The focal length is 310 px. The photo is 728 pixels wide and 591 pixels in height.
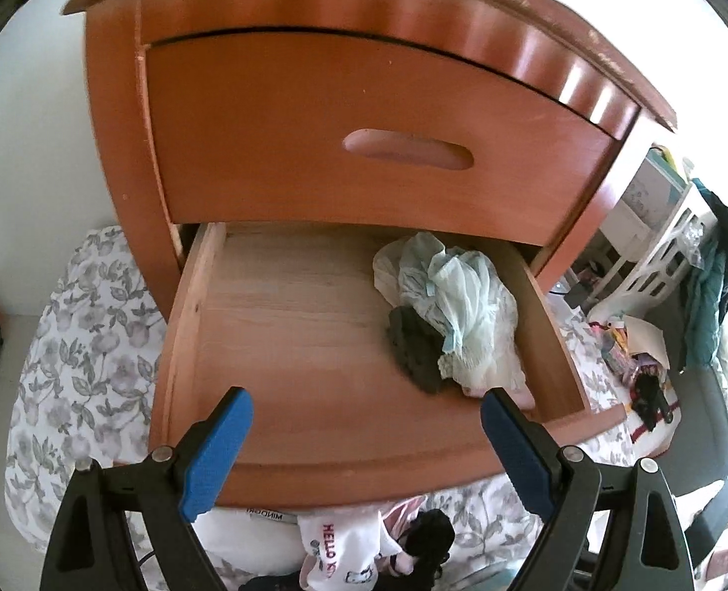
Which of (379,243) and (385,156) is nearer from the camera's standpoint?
(385,156)

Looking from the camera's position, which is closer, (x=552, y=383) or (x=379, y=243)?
(x=552, y=383)

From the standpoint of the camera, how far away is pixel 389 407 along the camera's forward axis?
0.25 meters

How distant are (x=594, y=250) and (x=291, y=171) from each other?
3.242 ft

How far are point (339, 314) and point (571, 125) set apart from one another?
27.8 cm

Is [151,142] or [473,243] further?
[473,243]

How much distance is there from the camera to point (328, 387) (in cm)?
25.5

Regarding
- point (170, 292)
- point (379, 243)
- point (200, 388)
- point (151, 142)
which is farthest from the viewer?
point (379, 243)

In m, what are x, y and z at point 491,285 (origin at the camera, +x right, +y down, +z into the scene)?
(0.133, -0.011, 0.300)

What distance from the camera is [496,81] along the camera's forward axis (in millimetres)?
153

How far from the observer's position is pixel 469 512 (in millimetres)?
334

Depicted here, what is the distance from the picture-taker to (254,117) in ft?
0.53

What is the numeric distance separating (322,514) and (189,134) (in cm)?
33.4

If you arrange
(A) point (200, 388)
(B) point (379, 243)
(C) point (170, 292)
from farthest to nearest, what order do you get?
(B) point (379, 243)
(C) point (170, 292)
(A) point (200, 388)

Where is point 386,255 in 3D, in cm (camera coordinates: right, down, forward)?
(2.5, -4.4, 33.6)

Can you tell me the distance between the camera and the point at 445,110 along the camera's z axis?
0.566 ft

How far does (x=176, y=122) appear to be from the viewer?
14.8 centimetres

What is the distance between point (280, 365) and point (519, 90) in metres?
0.29

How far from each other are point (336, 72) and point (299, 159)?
0.219 feet

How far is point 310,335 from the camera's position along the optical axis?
0.28 m

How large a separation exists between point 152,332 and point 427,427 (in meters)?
0.44

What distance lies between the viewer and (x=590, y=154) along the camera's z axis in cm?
19.6

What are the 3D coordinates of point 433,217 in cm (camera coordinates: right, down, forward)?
(5.9, -6.6, 24.7)
